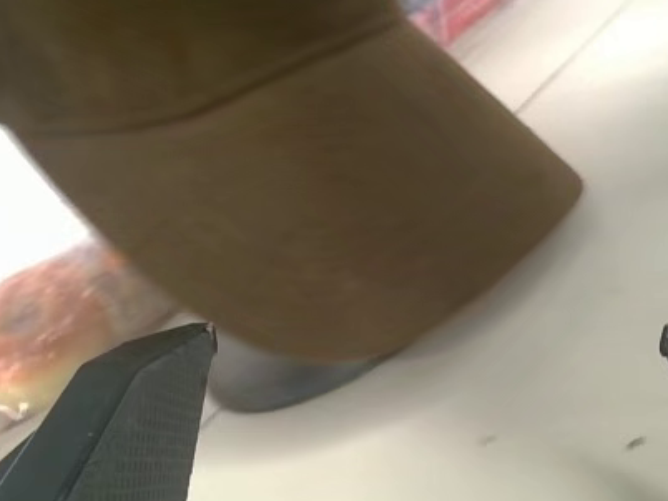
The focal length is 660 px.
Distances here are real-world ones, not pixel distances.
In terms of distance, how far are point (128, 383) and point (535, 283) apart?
164 mm

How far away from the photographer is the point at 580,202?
239mm

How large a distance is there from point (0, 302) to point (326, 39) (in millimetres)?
325

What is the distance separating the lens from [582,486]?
0.436 feet

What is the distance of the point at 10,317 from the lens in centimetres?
42.2

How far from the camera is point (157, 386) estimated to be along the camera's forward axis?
7.9 cm

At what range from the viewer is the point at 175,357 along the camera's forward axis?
8.6cm

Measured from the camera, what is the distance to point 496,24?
54.1 cm

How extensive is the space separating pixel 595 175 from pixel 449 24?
33.3 centimetres

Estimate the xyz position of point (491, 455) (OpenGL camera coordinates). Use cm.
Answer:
(3.9, -5.1, -15.9)

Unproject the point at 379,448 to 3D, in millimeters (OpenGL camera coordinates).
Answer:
(14, -58, -189)

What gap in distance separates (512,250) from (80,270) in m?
0.309

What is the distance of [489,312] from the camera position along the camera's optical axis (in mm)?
214

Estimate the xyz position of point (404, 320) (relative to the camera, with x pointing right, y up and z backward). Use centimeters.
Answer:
(2.4, -2.4, -21.9)

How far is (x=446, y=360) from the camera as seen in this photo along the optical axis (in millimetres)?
206

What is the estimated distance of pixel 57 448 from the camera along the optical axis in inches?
2.53

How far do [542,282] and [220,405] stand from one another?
0.145m
